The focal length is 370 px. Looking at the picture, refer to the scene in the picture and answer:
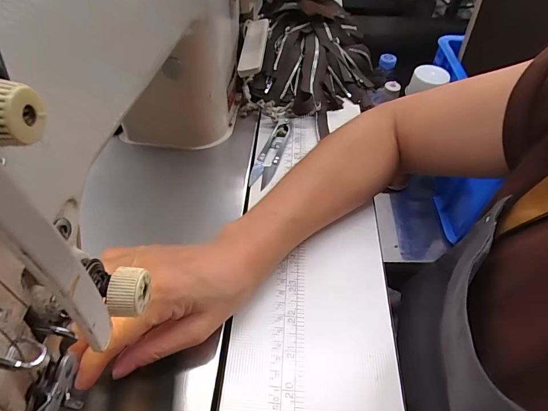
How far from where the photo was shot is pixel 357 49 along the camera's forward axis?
1.719ft

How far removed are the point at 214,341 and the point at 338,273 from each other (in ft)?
0.381

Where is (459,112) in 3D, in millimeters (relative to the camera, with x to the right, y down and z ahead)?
(151, -76, 300)

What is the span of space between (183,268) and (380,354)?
0.153 metres

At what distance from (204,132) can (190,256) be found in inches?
8.69

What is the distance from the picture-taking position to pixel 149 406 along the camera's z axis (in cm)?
23.1

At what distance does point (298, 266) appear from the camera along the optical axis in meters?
0.305

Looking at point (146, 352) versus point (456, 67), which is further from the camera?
point (456, 67)

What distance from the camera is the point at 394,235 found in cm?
64.9

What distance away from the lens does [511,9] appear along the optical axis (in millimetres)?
641

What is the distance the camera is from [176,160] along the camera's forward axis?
1.259ft

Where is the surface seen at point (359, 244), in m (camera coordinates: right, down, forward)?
(0.075, 0.034, 0.325)

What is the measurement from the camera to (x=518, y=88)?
10.21 inches

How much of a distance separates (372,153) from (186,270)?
0.185m

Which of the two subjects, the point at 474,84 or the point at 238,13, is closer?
the point at 474,84

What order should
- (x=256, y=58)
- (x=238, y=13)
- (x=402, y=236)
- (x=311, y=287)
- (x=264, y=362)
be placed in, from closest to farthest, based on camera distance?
(x=264, y=362) < (x=311, y=287) < (x=256, y=58) < (x=238, y=13) < (x=402, y=236)

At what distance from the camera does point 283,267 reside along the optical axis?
30.4 cm

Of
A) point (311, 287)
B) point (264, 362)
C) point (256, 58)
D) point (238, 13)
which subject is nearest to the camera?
point (264, 362)

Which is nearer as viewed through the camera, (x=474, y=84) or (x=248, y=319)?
(x=248, y=319)

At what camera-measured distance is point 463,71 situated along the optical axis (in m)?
0.675

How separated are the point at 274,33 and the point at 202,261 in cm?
35.7

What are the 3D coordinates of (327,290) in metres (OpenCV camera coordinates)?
(0.043, 0.068, 0.297)

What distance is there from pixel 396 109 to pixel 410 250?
0.363 m
